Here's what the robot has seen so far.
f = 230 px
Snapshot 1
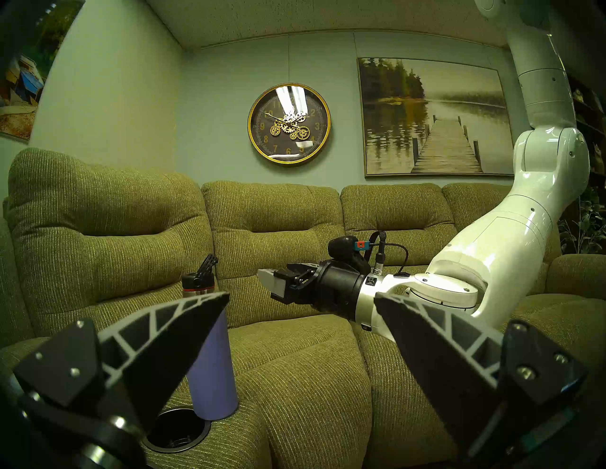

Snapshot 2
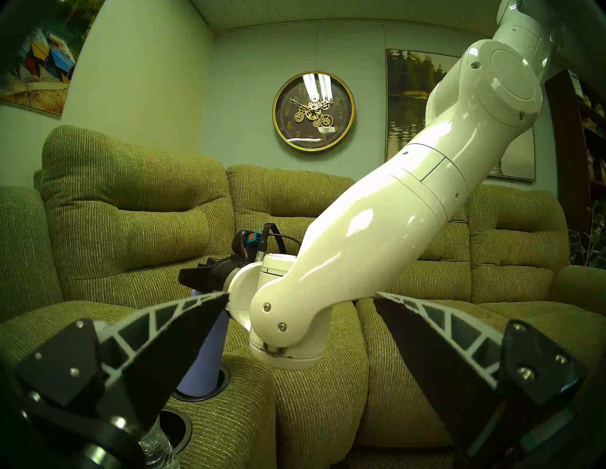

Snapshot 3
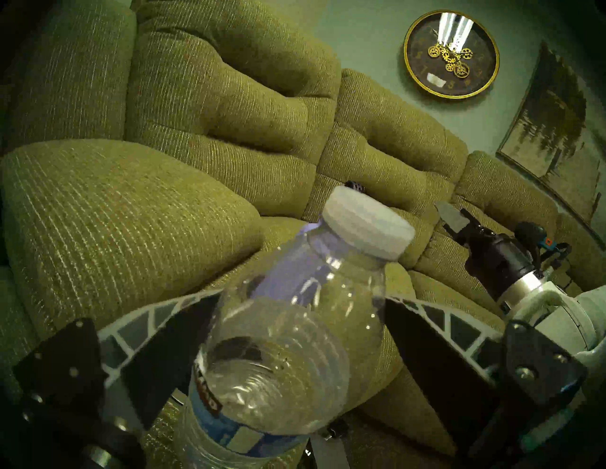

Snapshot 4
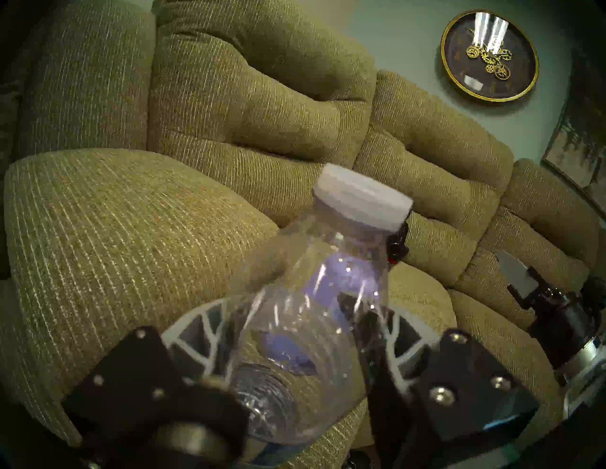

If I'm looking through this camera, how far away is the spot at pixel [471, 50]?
103.1 cm
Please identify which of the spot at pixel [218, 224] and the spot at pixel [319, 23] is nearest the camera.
the spot at pixel [218, 224]
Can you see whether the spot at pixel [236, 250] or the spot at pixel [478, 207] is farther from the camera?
the spot at pixel [478, 207]
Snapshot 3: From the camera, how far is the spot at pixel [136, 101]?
45.5 cm
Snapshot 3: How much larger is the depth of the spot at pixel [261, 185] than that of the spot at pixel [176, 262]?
47.7 cm
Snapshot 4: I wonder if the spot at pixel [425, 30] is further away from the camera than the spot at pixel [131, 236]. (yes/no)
yes
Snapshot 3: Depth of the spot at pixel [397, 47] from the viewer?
128.8 cm
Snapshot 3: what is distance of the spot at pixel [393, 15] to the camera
122.8 cm
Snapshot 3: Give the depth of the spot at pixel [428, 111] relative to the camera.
132.7 cm
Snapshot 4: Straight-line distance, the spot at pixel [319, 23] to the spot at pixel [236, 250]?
70.4 cm
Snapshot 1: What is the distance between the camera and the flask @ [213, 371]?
32.1 cm
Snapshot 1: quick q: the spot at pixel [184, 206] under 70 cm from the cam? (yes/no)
no
